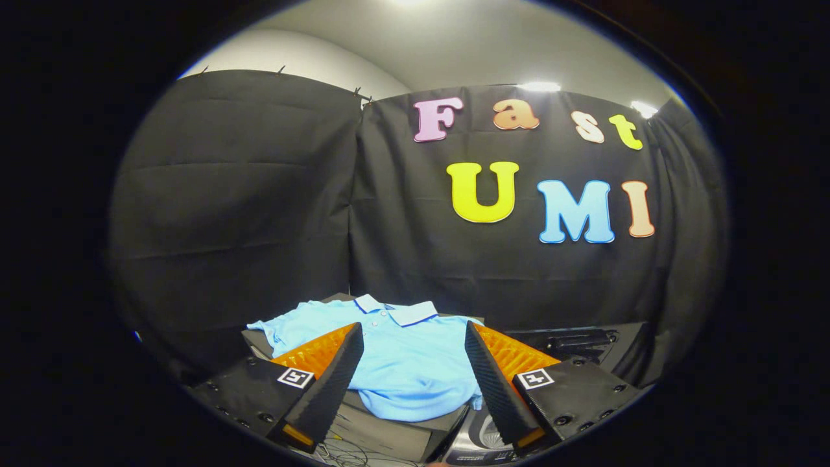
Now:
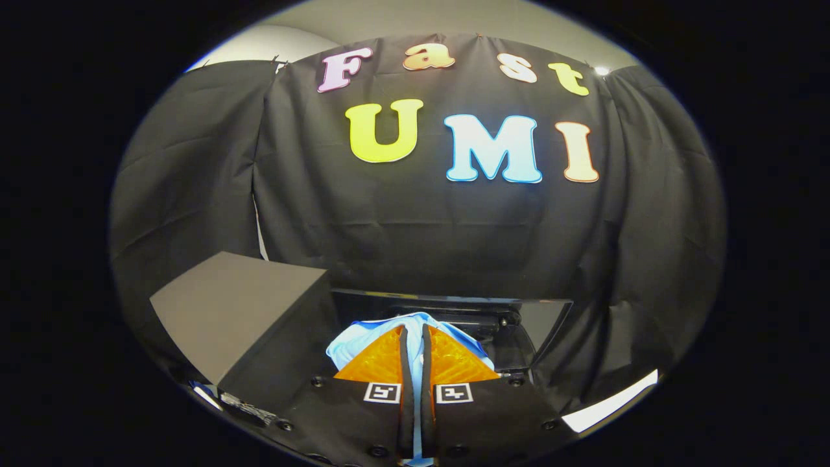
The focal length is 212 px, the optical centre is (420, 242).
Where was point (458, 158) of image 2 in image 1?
[549, 222]
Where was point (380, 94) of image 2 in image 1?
[477, 152]
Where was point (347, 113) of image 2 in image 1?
[449, 169]
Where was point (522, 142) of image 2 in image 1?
[600, 206]
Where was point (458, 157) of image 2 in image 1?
[550, 221]
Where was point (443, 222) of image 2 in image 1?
[535, 278]
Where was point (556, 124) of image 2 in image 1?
[622, 185]
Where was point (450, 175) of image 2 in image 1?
[542, 237]
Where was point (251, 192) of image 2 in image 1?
[348, 234]
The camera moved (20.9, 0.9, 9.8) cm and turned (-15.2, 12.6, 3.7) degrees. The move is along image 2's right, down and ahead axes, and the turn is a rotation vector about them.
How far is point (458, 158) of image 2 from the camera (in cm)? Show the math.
Same point in image 1: (549, 222)
Lens distortion: too large to triangulate
Depth by eye ≈ 68.6 cm
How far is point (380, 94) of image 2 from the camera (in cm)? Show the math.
Same point in image 1: (477, 152)
Lens distortion: too large to triangulate
Depth by eye ≈ 65.8 cm
